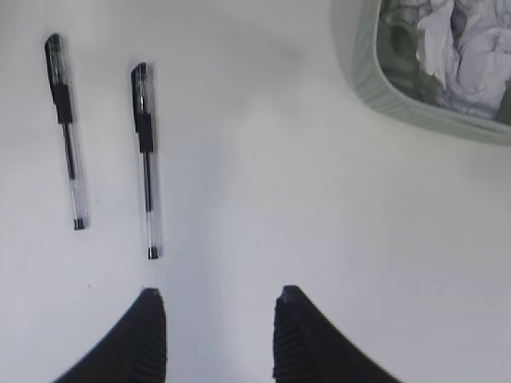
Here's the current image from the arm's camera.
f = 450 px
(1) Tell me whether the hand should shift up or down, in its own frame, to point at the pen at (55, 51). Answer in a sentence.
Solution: You'd move up.
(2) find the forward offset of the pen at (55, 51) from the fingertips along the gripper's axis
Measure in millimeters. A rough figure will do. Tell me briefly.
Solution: 266 millimeters from the fingertips.
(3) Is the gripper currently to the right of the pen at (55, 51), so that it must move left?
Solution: yes
